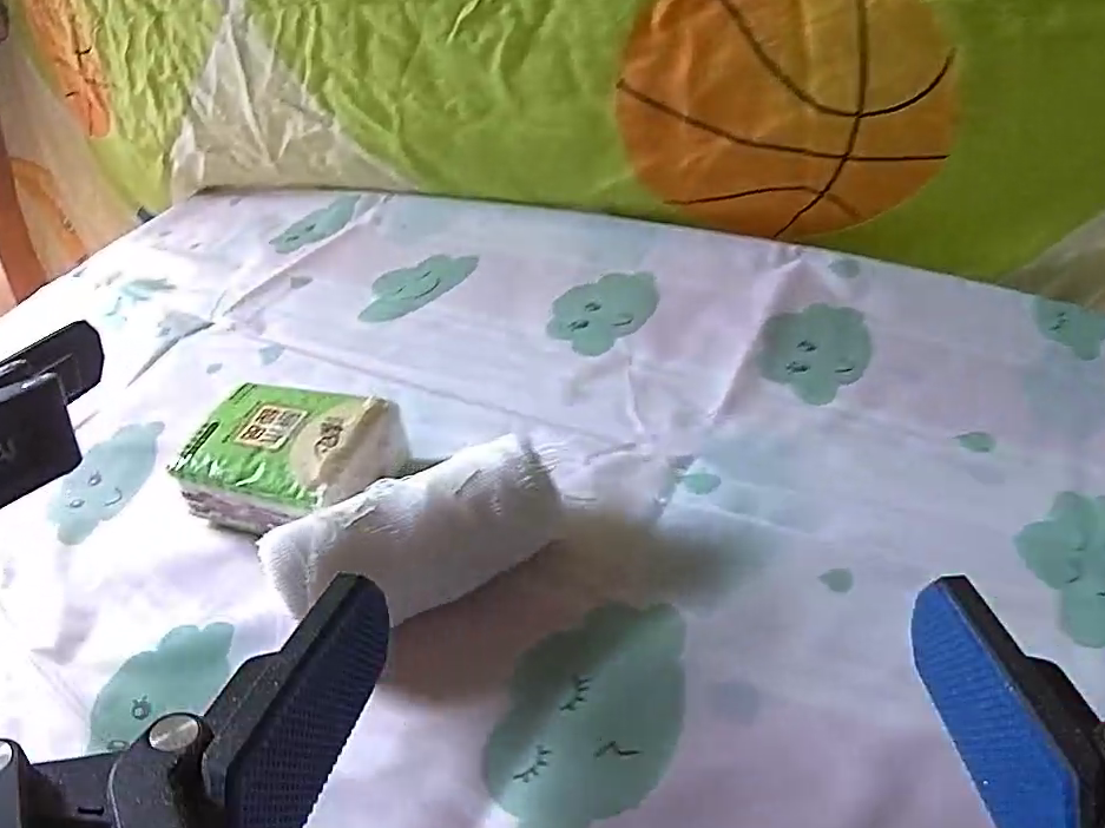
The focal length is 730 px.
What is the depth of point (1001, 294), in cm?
30.5
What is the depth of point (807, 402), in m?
0.255
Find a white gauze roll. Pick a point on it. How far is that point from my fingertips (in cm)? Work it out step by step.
Where the fingertips would meet: pixel (654, 582), depth ≈ 12.9 cm
White gauze roll: pixel (452, 526), depth ≈ 17.3 cm
Forward = object depth - fingertip depth = 17.3 - 12.9 = 4.4 cm
Right of the fingertips ≈ -5.0 cm
Down from the fingertips ≈ -0.1 cm
Straight-line distance = √(forward² + right² + down²) = √(4.4² + (-5.0)² + (-0.1)²) = 6.7 cm
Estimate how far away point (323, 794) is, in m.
0.137
